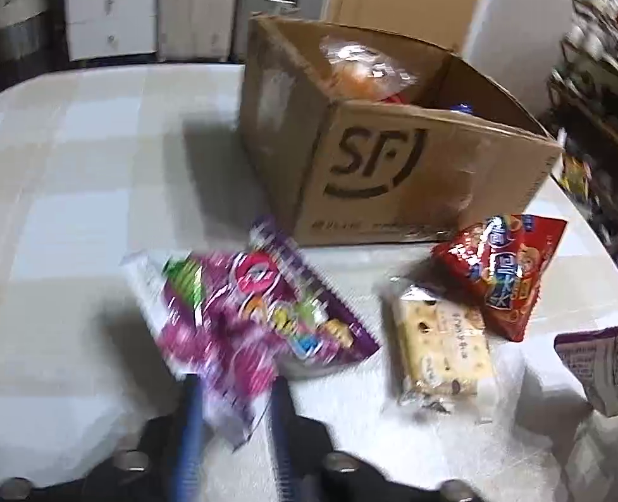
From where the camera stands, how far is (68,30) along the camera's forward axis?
3.808 ft

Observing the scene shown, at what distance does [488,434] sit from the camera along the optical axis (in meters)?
0.20

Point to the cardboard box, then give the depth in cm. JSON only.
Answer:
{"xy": [400, 175], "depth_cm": 22.8}

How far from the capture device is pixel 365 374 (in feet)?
0.67

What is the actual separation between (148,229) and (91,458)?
0.15m

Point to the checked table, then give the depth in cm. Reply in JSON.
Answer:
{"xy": [46, 219], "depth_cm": 22.7}

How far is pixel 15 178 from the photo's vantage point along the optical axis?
0.25 metres

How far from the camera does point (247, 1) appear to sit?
1.30m

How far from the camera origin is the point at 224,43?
1.42 meters

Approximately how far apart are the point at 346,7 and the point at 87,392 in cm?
227.8

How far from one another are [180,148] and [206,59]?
138.0 centimetres

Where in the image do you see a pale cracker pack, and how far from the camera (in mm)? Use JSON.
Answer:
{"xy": [441, 346], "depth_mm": 209}

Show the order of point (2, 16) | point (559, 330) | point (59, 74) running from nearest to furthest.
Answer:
1. point (559, 330)
2. point (59, 74)
3. point (2, 16)

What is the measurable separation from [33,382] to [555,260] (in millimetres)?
433

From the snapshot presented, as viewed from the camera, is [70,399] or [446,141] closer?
[70,399]

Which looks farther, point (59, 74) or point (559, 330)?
point (59, 74)

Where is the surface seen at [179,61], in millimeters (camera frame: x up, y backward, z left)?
(805, -1424, 497)

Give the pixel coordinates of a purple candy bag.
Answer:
(248, 320)

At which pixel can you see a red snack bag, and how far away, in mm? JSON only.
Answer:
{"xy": [505, 270], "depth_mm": 223}

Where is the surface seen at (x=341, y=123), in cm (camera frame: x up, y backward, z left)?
(6.4, -18.9, -1.8)

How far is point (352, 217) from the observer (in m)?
0.25

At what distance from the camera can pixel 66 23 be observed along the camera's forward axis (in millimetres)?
1133
